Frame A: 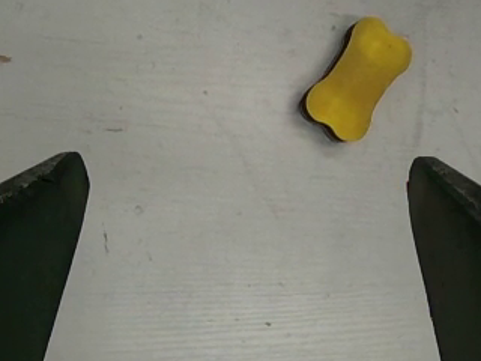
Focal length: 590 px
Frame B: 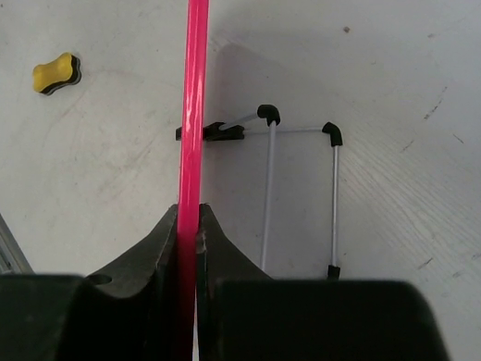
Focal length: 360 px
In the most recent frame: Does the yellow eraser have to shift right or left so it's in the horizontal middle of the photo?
right
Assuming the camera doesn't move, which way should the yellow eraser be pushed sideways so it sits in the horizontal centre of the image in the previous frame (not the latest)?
left
